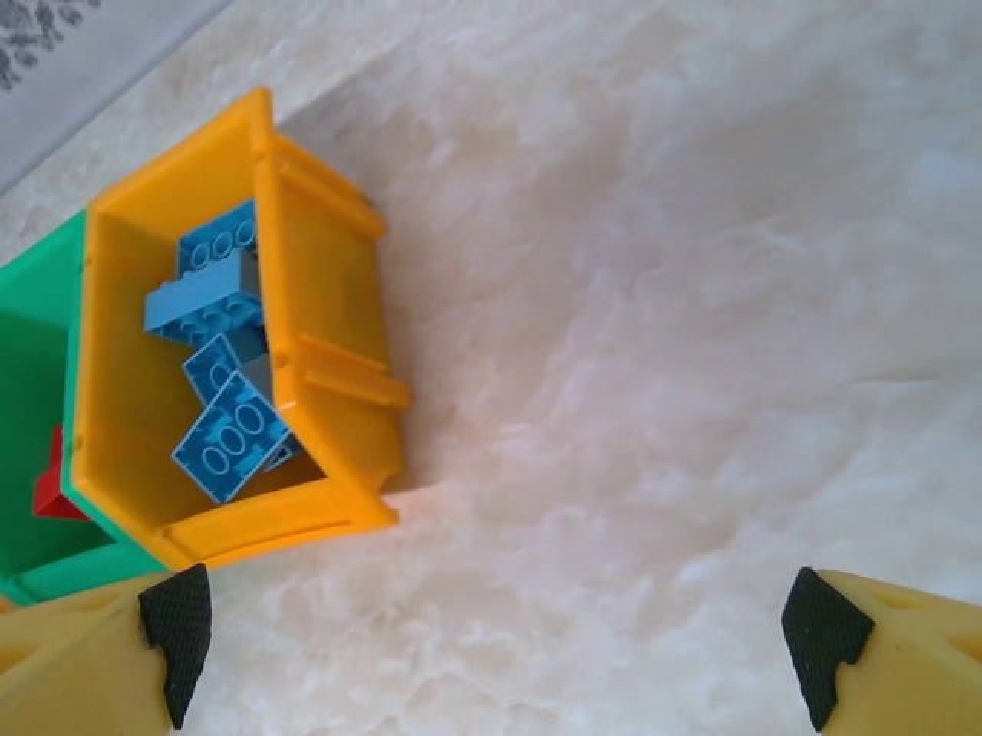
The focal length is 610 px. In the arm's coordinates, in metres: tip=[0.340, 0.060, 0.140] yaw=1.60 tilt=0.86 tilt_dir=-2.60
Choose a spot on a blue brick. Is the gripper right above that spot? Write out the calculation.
Blue brick: pixel (240, 430)
Where the gripper would land: (685, 567)
Error right in the image ~ -0.158 m
Error up in the image ~ 0.054 m
Image right, in the arm's axes = (cos(yaw), sin(yaw)) = (cos(1.60), sin(1.60)) = (-0.029, 1.000)
Image up, in the arm's axes = (-sin(yaw), cos(yaw)) = (-1.000, -0.029)
Move = error right * image right + error up * image up = -0.158 * (-0.029, 1.000) + 0.054 * (-1.000, -0.029) = (-0.049, -0.160) m
New position = tip + move = (0.340, 0.060) + (-0.049, -0.160) = (0.291, -0.100) m
Distance to move = sqrt((-0.049)**2 + (-0.160)**2) = 0.167 m
Lined up (within 0.02 m)? 0.167 >= 0.02, so no
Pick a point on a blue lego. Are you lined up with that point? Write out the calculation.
Blue lego: pixel (230, 233)
Where the gripper would land: (685, 567)
Error right in the image ~ -0.187 m
Error up in the image ~ 0.152 m
Image right, in the arm's axes = (cos(yaw), sin(yaw)) = (cos(1.60), sin(1.60)) = (-0.029, 1.000)
Image up, in the arm's axes = (-sin(yaw), cos(yaw)) = (-1.000, -0.029)
Move = error right * image right + error up * image up = -0.187 * (-0.029, 1.000) + 0.152 * (-1.000, -0.029) = (-0.147, -0.191) m
New position = tip + move = (0.340, 0.060) + (-0.147, -0.191) = (0.193, -0.131) m
Distance to move = sqrt((-0.147)**2 + (-0.191)**2) = 0.241 m
Lined up (within 0.02 m)? 0.241 >= 0.02, so no
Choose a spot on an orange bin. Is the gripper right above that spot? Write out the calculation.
Orange bin: pixel (339, 397)
Where the gripper would land: (685, 567)
Error right in the image ~ -0.109 m
Error up in the image ~ 0.061 m
Image right, in the arm's axes = (cos(yaw), sin(yaw)) = (cos(1.60), sin(1.60)) = (-0.029, 1.000)
Image up, in the arm's axes = (-sin(yaw), cos(yaw)) = (-1.000, -0.029)
Move = error right * image right + error up * image up = -0.109 * (-0.029, 1.000) + 0.061 * (-1.000, -0.029) = (-0.058, -0.111) m
New position = tip + move = (0.340, 0.060) + (-0.058, -0.111) = (0.282, -0.051) m
Distance to move = sqrt((-0.058)**2 + (-0.111)**2) = 0.125 m
Lined up (within 0.02 m)? 0.125 >= 0.02, so no
